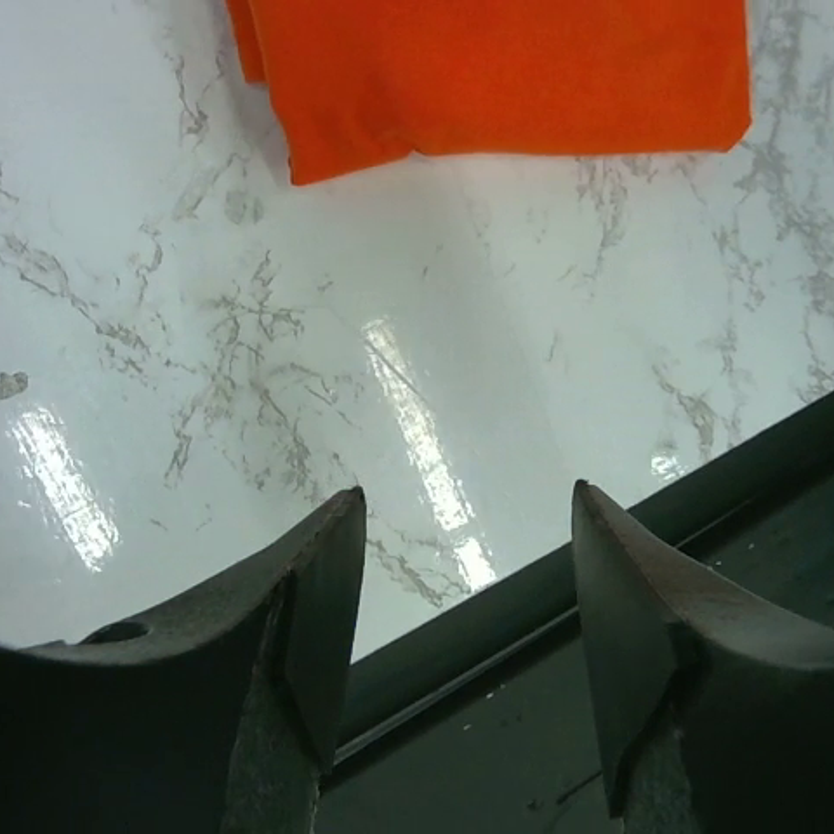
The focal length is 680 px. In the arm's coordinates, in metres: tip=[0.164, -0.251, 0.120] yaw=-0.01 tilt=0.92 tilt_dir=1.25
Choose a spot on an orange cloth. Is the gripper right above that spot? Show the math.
Orange cloth: pixel (372, 79)
Going straight down, the gripper lands at: (357, 463)
Offset right in the image ≈ -0.004 m
Offset up in the image ≈ 0.123 m
Image right, in the arm's axes = (cos(yaw), sin(yaw)) = (cos(-0.01), sin(-0.01)) = (1.000, -0.010)
Image up, in the arm's axes = (-sin(yaw), cos(yaw)) = (0.010, 1.000)
Move = offset right × image right + offset up × image up = -0.004 × (1.000, -0.010) + 0.123 × (0.010, 1.000) = (-0.003, 0.123) m
New position = tip + move = (0.164, -0.251) + (-0.003, 0.123) = (0.161, -0.128) m
Length of the move = √((-0.003)² + 0.123²) = 0.123 m
Lined up (within 0.02 m)? 0.123 ≥ 0.02, so no
